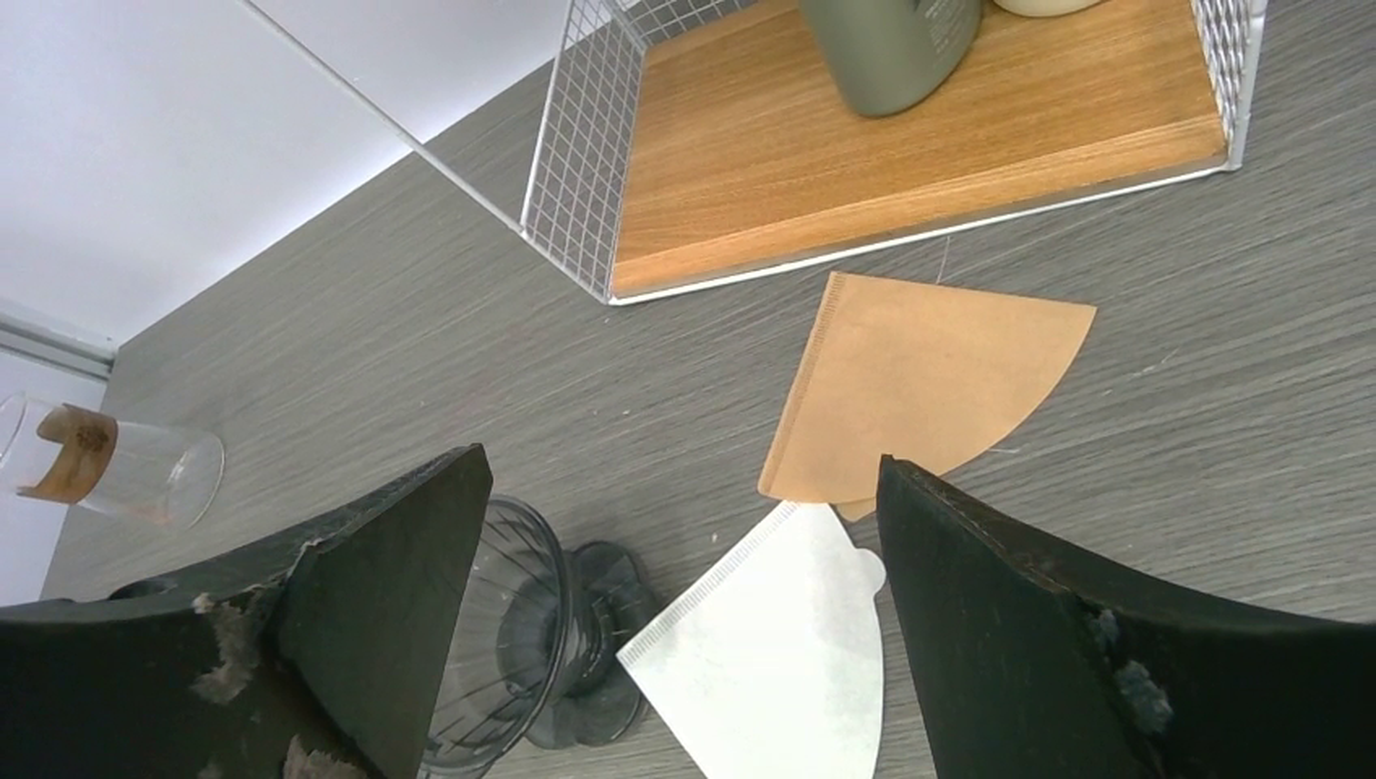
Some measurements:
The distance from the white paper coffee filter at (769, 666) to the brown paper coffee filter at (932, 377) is 14 cm.
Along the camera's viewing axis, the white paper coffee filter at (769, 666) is 29 cm out.
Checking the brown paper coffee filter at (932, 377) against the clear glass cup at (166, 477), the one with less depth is the brown paper coffee filter.
